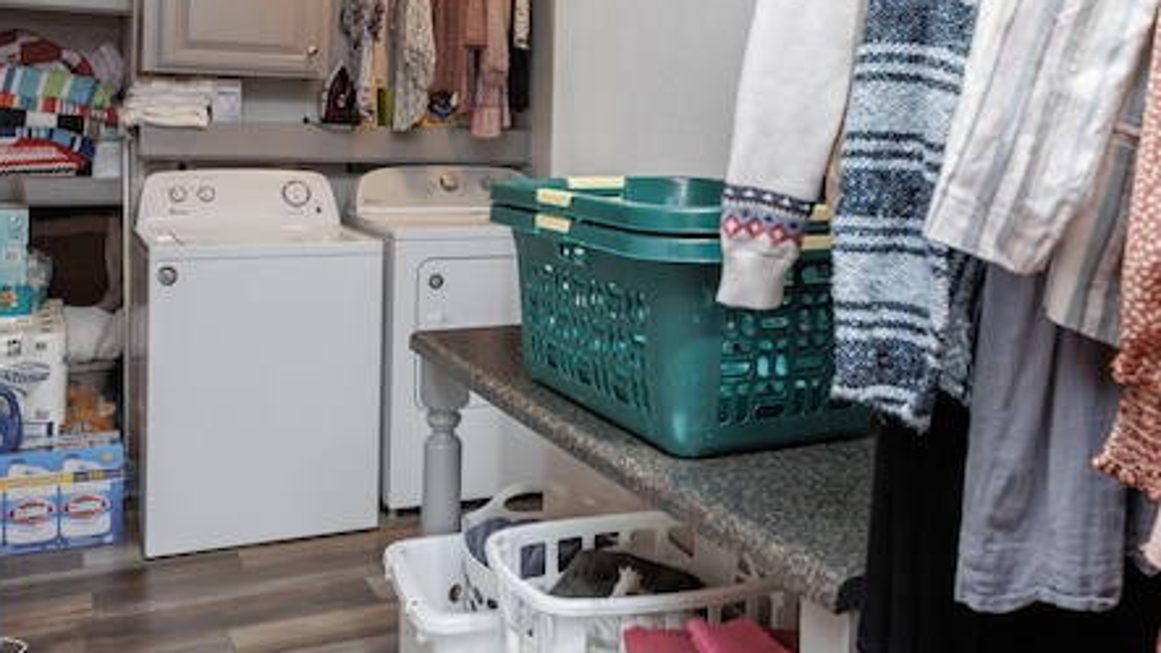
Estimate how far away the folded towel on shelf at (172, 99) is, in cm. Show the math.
Edges: (121, 102), (238, 102)
Actual span ≈ 39.4 cm
Span in the image = 238 - 121 = 117 px
Focal length ≈ 1130 px
Depth = focal length · actual span / span in the image = 1130 · 39.4 / 117 = 380.5 cm
